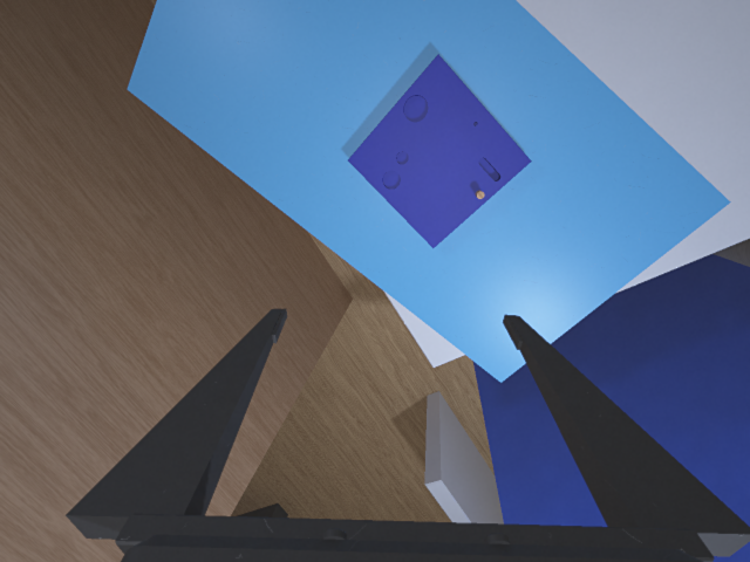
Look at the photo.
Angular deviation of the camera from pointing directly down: 23°
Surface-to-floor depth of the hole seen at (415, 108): 0.005m
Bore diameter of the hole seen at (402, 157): 0.015m
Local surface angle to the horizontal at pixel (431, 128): 0°
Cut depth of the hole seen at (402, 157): 0.004m
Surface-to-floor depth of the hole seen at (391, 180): 0.004m
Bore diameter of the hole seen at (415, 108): 0.028m
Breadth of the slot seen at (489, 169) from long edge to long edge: 0.009m
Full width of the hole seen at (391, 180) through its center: 0.023m
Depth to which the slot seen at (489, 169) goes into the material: 0.012m
